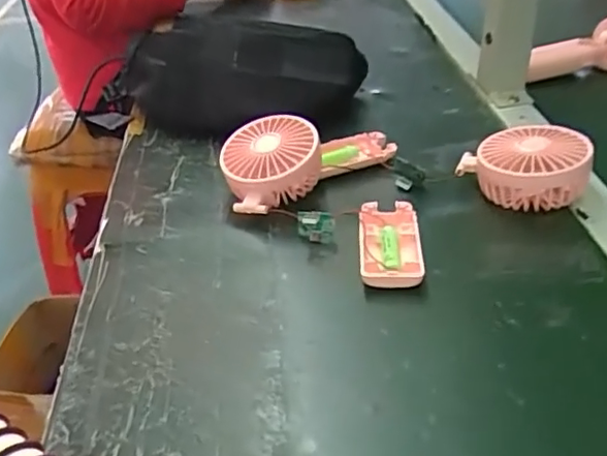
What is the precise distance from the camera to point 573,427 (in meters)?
0.350

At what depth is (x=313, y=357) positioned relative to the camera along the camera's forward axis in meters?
0.404

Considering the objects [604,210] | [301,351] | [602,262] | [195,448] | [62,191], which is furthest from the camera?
[62,191]

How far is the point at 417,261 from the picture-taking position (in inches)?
18.20

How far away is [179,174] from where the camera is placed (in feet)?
1.926

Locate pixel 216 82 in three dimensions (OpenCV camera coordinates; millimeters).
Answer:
(-94, -157, 658)

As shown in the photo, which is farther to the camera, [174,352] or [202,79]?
[202,79]

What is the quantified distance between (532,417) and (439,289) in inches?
4.66

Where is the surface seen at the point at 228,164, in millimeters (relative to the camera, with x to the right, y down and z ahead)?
(-65, -55, 531)

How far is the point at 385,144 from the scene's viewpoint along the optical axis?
596 mm

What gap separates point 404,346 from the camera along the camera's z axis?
404mm

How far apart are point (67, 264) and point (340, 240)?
89.0cm

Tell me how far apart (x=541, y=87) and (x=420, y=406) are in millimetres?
484

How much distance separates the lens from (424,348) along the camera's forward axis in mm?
402

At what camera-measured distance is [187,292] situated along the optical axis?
0.467m

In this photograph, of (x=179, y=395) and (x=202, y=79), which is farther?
(x=202, y=79)

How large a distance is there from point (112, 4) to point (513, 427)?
2.788 feet

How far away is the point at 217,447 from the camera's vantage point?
35.5 centimetres

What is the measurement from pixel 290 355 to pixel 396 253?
0.380 feet

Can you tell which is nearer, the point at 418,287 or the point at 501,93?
the point at 418,287

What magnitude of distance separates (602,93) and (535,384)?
482 millimetres

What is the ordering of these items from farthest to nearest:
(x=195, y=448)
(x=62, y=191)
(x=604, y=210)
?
1. (x=62, y=191)
2. (x=604, y=210)
3. (x=195, y=448)

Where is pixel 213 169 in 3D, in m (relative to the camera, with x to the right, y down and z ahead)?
(-0.088, -0.057, 0.594)
